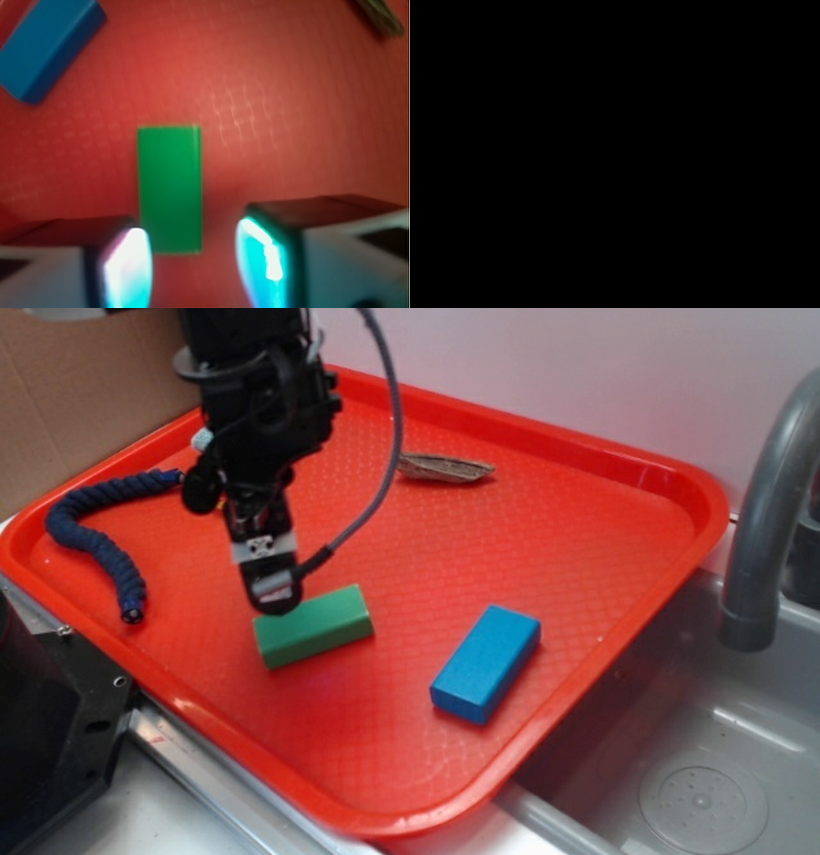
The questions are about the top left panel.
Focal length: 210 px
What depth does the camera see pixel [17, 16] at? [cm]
10.7 centimeters
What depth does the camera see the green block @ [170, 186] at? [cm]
10.5 centimeters
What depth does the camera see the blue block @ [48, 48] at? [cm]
9.8 centimeters
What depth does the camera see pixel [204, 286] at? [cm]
11.6 centimeters
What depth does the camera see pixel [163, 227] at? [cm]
10.6 centimeters
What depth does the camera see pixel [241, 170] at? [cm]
11.4 centimeters
